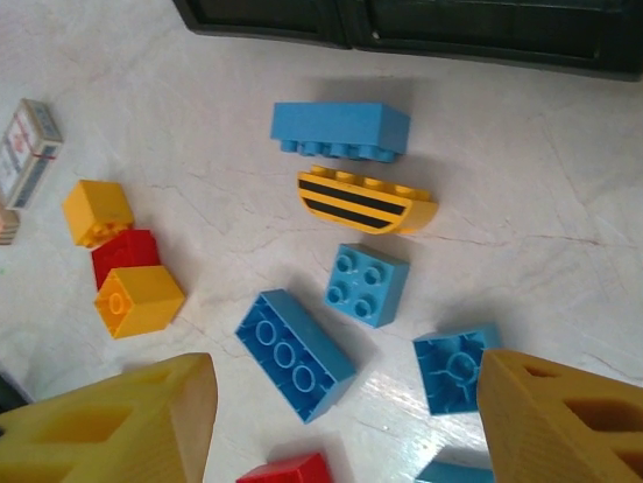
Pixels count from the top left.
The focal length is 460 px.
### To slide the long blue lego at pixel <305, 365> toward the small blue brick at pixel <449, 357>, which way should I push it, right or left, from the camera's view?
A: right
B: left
A

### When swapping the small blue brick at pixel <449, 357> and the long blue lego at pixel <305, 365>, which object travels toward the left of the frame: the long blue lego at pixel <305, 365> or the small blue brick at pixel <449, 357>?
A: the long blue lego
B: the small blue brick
B

